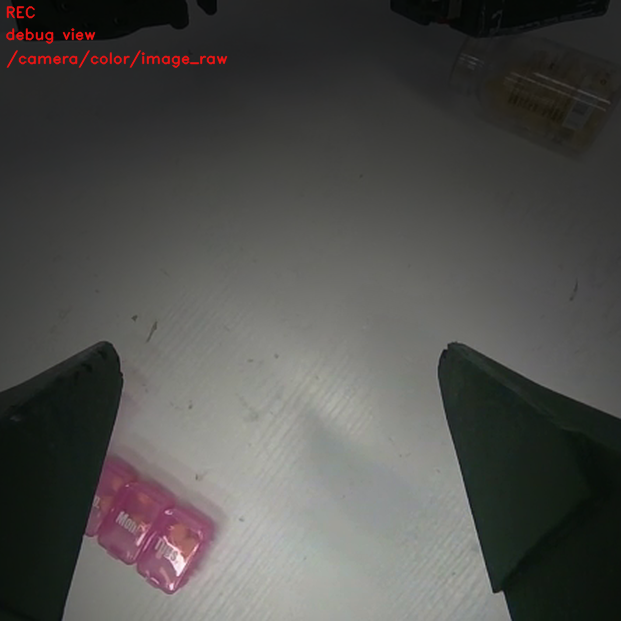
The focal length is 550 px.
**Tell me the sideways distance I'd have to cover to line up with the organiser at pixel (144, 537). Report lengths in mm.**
79 millimeters to the left

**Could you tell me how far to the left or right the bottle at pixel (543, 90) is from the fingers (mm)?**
155 millimeters to the right

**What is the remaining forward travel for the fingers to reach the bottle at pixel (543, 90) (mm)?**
roughly 217 millimeters

